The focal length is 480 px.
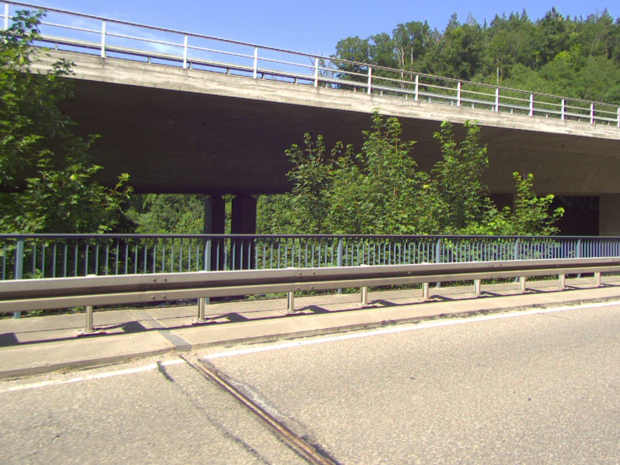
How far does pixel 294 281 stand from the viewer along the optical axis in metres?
6.34

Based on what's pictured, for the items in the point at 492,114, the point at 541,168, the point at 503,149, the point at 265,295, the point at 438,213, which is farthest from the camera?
the point at 541,168

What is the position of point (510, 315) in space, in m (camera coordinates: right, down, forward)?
(2.95, 1.16, 7.34)

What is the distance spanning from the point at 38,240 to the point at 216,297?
8.77ft

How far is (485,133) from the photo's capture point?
81.9 ft

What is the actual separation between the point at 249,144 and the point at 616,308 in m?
14.5

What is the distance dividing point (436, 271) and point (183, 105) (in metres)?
12.1

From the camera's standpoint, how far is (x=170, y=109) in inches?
677

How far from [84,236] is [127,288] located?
2794mm

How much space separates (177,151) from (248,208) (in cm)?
2585

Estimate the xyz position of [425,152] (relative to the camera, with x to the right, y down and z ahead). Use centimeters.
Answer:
(593, -398, 2508)

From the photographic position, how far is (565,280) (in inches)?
432

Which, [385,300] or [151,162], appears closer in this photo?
[385,300]

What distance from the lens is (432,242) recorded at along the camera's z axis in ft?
36.9

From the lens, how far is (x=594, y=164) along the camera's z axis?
32884 millimetres

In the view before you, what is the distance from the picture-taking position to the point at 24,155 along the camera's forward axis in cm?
673

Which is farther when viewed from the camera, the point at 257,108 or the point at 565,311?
the point at 257,108

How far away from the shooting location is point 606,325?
6.98 meters

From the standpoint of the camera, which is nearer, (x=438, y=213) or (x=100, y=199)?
(x=100, y=199)

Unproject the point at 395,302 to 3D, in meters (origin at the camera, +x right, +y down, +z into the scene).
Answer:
(1.28, 1.02, 7.39)

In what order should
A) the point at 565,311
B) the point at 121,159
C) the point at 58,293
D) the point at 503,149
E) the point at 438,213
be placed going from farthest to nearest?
the point at 503,149 → the point at 121,159 → the point at 438,213 → the point at 565,311 → the point at 58,293

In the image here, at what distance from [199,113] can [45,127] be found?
33.8 feet

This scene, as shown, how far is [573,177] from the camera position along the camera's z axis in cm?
3255
